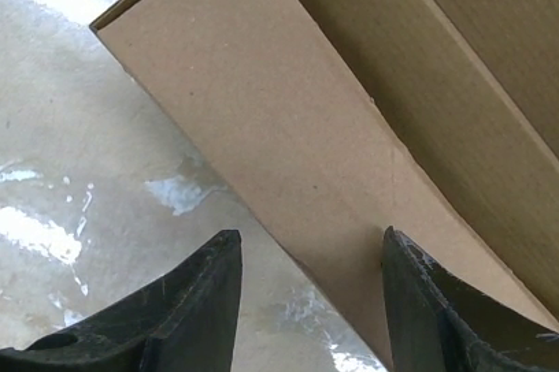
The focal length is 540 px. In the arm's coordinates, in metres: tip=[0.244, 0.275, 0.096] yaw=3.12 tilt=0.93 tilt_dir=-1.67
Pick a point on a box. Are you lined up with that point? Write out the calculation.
Box: at (411, 59)
Spot straight below the gripper: (310, 242)
Offset right in the picture ≈ 0.034 m
Offset up in the picture ≈ 0.057 m
Picture right, in the arm's axes = (cos(yaw), sin(yaw)) = (cos(3.12), sin(3.12)) = (-1.000, 0.022)
Picture up, in the arm's axes = (-sin(yaw), cos(yaw)) = (-0.022, -1.000)
Move = offset right × picture right + offset up × picture up = 0.034 × (-1.000, 0.022) + 0.057 × (-0.022, -1.000) = (-0.035, -0.056) m
Goal = tip + move = (0.244, 0.275) + (-0.035, -0.056) = (0.209, 0.219) m
Distance to move = √((-0.035)² + (-0.056)²) = 0.066 m
Lined up (within 0.02 m)? 0.066 ≥ 0.02, so no
